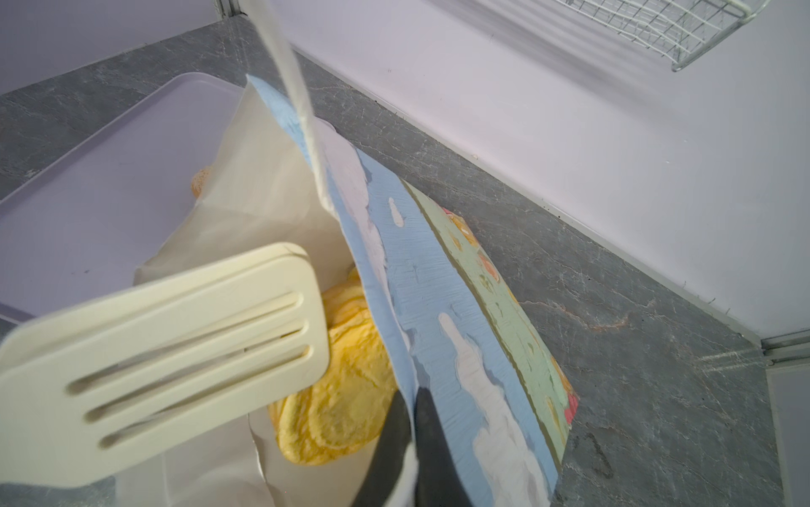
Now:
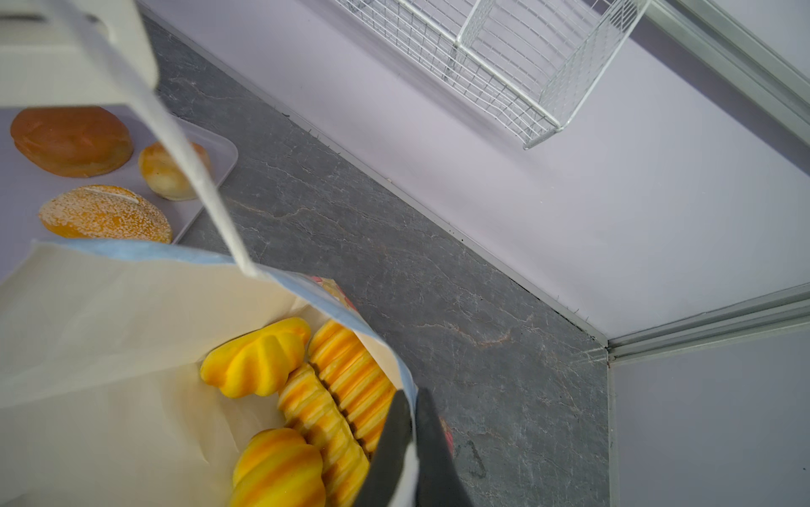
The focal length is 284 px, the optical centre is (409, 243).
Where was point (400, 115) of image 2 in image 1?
[491, 82]
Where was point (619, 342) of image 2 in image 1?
[778, 342]
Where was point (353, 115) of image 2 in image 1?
[440, 90]
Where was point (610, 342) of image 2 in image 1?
[765, 342]
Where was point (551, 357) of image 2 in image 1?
[684, 351]
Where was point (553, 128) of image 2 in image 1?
[736, 20]
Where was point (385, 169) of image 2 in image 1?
[471, 145]
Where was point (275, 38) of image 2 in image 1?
[366, 24]
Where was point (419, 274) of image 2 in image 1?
[516, 249]
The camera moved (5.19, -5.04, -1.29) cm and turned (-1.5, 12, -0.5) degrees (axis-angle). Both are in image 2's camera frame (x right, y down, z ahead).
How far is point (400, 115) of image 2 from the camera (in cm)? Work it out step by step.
Match in image 1: (491, 82)
Lens distortion: small, but non-square pixels can throw off triangulation
Depth ≈ 47.3 cm
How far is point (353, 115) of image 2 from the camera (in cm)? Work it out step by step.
Match in image 1: (440, 90)
Lens distortion: small, but non-square pixels can throw off triangulation
Depth ≈ 50.5 cm
